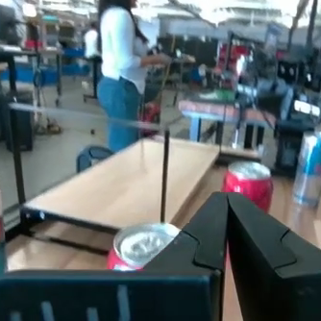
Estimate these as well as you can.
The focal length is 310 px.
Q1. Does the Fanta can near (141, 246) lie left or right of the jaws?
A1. Going by the photo, left.

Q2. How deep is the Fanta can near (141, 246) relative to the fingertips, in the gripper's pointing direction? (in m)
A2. 0.088 m from the fingertips.

